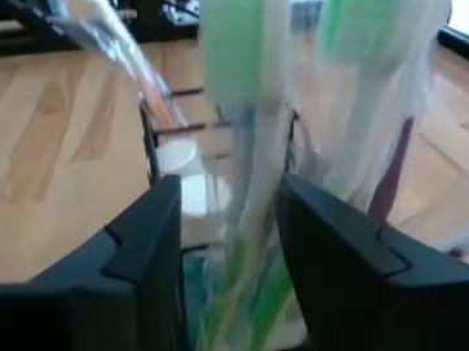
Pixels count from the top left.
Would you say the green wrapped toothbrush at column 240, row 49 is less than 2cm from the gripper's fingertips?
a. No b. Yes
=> a.
